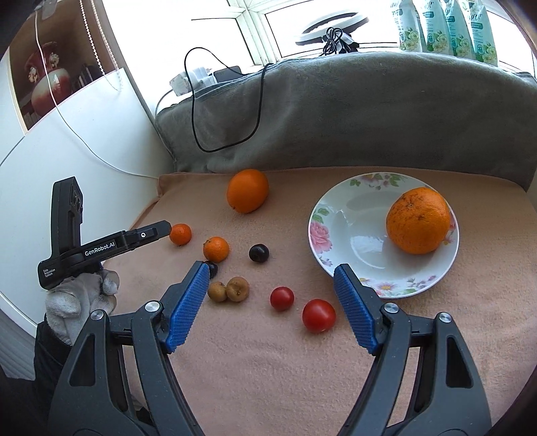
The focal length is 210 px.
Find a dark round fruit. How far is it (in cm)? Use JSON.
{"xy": [258, 253], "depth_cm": 25.2}
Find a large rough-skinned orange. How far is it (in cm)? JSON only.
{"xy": [418, 218], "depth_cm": 15.5}
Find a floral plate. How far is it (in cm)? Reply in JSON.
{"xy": [347, 220], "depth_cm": 24.8}
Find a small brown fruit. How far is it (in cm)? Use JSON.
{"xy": [237, 288], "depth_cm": 21.8}
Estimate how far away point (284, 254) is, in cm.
25.6
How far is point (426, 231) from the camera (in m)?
0.149
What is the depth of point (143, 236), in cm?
19.4
